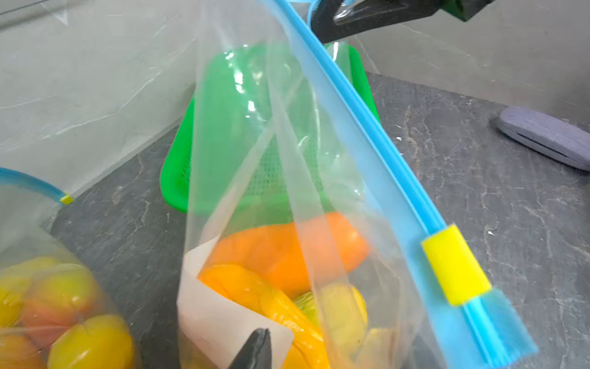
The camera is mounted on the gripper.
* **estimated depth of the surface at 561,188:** 15.9 inches
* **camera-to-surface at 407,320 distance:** 2.7 inches
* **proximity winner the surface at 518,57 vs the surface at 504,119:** The surface at 504,119
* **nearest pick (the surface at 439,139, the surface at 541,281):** The surface at 541,281
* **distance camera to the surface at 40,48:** 17.9 inches
